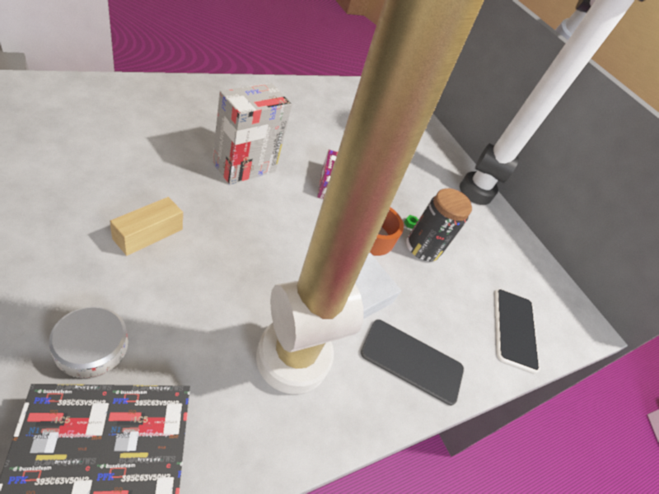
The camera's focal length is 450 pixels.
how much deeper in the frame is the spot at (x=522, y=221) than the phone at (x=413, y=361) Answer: 0.320 m.
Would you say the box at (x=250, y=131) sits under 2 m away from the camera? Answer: Yep.
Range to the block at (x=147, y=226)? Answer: 0.663 m.
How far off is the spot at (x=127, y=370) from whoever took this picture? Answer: 0.569 m.
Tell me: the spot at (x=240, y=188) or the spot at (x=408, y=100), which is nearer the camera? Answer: The spot at (x=408, y=100).
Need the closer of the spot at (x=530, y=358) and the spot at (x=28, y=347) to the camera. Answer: The spot at (x=28, y=347).
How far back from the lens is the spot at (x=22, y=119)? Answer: 0.789 m.
